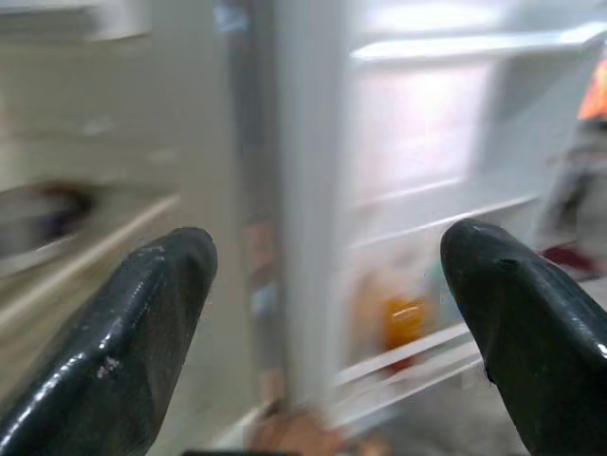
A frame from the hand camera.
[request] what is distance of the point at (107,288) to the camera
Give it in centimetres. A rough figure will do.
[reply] 7 cm.
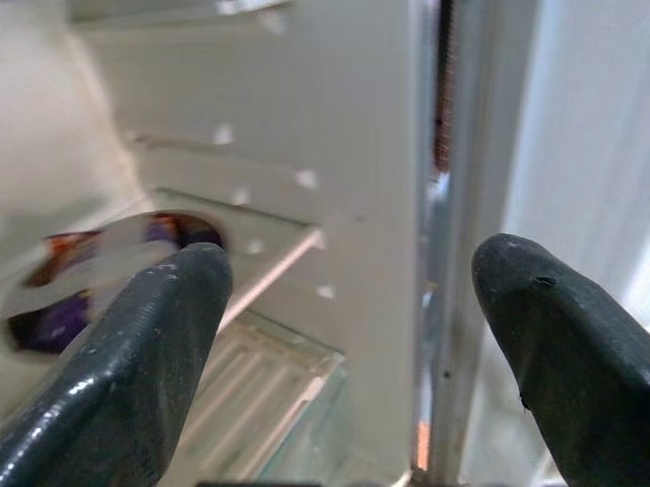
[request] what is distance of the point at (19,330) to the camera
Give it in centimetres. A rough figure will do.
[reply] 25 cm.
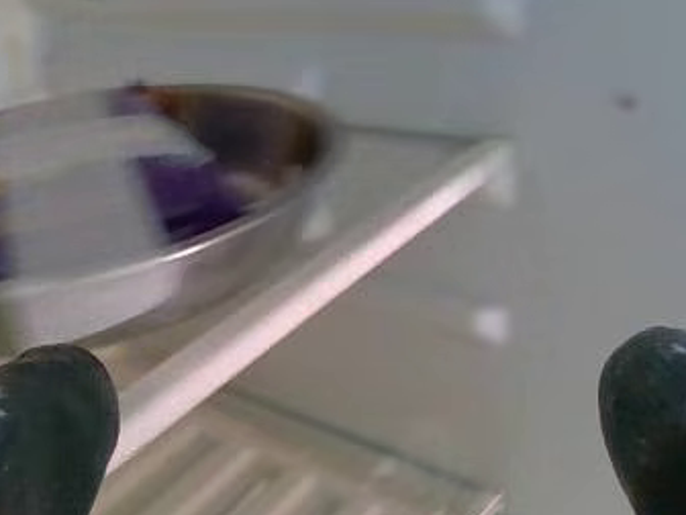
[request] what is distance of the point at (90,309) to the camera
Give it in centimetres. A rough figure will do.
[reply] 18 cm.
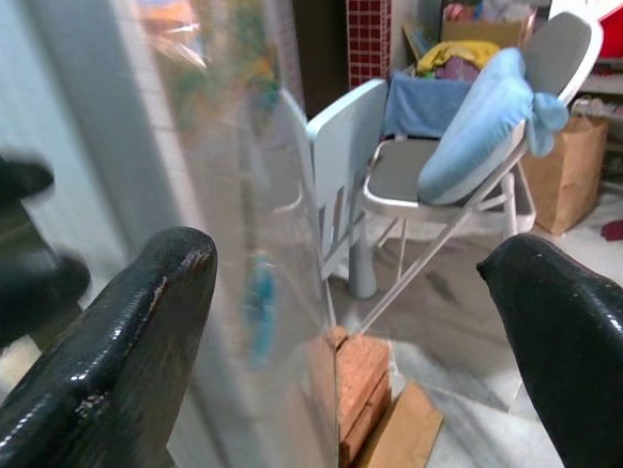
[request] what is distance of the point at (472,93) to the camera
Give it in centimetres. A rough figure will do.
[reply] 101 cm.
